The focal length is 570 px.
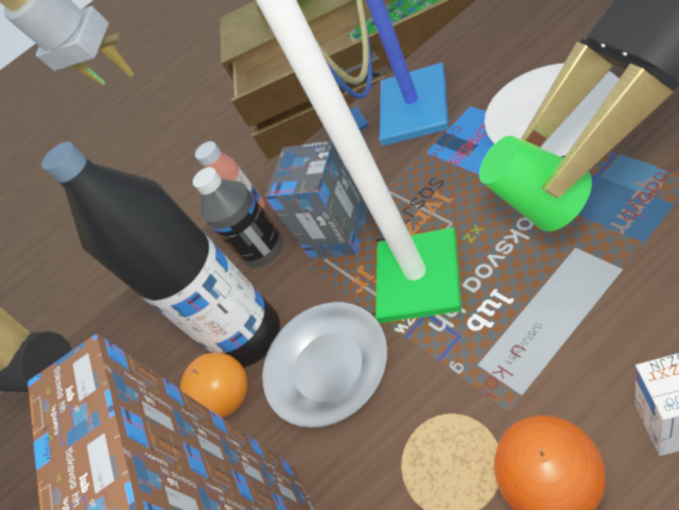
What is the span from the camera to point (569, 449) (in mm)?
416

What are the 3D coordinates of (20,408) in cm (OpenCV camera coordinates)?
(-42.8, 20.6, 76.9)

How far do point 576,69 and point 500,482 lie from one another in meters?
0.350

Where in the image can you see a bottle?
(163, 256)

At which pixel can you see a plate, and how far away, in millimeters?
(325, 364), 619 millimeters

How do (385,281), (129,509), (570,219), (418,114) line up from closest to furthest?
(129,509)
(570,219)
(385,281)
(418,114)

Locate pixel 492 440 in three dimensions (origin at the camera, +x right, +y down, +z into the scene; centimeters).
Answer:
(13.5, 16.4, 50.6)

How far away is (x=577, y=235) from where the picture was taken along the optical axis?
23.44 inches

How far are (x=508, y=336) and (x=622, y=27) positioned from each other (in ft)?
0.941

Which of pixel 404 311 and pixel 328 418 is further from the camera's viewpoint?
pixel 404 311

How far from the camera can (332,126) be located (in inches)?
17.97

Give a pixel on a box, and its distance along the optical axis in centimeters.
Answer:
(317,200), 62.0 centimeters

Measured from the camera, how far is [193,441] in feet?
1.269

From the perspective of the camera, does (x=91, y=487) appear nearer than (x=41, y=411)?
Yes

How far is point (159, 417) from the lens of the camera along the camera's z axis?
14.31 inches

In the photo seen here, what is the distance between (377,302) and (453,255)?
0.097 m

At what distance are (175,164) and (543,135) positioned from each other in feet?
7.452

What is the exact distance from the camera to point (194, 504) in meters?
0.331

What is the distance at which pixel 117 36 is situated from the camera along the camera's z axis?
0.686 meters

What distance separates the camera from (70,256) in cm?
247.6
